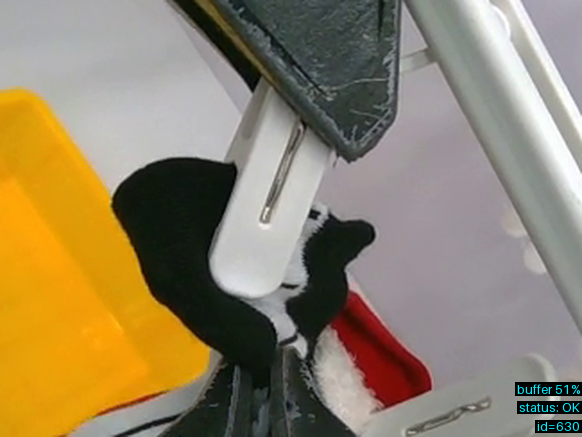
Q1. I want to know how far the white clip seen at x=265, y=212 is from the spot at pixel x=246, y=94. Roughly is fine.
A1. 26 in

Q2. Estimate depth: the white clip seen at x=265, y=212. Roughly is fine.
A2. 5 in

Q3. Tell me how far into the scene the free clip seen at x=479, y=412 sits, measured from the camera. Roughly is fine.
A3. 6 in

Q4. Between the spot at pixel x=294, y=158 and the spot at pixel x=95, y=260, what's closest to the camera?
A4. the spot at pixel x=294, y=158

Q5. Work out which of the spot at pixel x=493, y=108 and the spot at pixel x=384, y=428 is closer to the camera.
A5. the spot at pixel x=493, y=108

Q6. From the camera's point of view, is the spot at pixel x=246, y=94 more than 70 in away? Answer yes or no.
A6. no

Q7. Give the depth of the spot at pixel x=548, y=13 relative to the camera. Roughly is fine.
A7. 23 in

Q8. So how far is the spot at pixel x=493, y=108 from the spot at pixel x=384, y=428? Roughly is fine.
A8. 3 in

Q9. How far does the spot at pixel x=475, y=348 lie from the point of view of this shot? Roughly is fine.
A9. 28 in

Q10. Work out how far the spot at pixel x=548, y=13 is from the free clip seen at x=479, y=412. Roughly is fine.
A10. 20 in

